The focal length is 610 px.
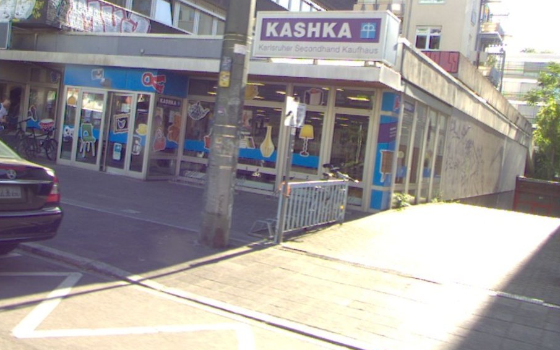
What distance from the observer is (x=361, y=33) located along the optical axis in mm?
12810

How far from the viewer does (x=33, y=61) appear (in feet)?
55.0

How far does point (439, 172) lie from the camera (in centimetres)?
1978

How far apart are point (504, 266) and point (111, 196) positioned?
7708 millimetres

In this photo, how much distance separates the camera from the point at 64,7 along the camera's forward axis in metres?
18.4

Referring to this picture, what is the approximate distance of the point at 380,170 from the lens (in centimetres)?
1416

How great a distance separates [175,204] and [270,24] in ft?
14.6

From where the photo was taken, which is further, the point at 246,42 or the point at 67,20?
the point at 67,20

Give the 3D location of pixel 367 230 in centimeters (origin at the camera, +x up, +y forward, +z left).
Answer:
(-103, 1210, -166)

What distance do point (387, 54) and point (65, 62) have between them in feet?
28.8

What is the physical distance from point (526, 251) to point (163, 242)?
7.02 m

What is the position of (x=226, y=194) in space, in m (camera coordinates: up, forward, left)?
(-0.26, 8.42, 0.75)

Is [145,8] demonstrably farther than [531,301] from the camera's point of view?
Yes

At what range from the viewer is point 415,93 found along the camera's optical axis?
50.3ft

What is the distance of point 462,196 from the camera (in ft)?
77.3

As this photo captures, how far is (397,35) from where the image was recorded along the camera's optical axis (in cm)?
1327

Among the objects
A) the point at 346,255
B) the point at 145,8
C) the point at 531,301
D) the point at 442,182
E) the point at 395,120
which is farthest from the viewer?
the point at 145,8

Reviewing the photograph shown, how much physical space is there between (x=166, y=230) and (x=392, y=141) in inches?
257

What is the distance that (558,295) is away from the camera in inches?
335

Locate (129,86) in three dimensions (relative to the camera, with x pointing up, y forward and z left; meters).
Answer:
(2.21, 15.48, 3.91)

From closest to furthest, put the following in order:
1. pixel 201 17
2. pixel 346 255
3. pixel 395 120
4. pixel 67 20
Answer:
pixel 346 255 → pixel 395 120 → pixel 67 20 → pixel 201 17

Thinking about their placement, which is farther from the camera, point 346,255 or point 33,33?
point 33,33

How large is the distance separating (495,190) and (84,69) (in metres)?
23.2
